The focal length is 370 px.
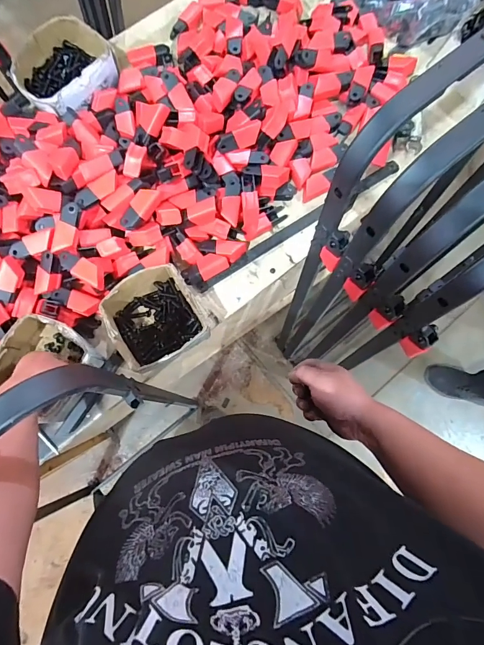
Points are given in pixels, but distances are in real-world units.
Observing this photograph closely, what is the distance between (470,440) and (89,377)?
1.623m

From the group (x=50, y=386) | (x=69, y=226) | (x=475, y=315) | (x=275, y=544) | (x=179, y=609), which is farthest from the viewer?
(x=475, y=315)

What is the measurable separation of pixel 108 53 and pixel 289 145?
0.386 metres

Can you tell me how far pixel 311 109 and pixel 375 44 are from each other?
212 mm

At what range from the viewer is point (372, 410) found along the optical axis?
1.541 feet

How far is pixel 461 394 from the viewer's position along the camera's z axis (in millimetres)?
1481

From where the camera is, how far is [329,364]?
538 mm

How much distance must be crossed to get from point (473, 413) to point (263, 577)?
157.6 centimetres

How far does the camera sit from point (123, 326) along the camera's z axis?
2.138 feet

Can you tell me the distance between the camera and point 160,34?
31.39 inches

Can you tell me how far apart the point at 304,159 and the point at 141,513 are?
683mm

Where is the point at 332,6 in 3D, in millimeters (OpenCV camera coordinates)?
(190, -678, 809)

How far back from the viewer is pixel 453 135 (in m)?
0.423

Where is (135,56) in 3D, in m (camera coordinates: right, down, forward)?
(-0.221, -0.546, 0.745)

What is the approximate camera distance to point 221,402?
1.416 meters

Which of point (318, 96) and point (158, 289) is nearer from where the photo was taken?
point (158, 289)

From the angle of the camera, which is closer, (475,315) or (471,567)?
(471,567)

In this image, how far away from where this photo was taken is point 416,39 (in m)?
0.844

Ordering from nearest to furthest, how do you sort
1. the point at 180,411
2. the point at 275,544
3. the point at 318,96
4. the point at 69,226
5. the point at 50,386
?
the point at 275,544 → the point at 50,386 → the point at 69,226 → the point at 318,96 → the point at 180,411

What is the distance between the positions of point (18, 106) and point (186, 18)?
0.405m

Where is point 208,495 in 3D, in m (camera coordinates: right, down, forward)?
(-0.029, 0.142, 0.300)

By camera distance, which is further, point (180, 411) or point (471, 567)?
point (180, 411)

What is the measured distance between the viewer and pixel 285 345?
1366 mm
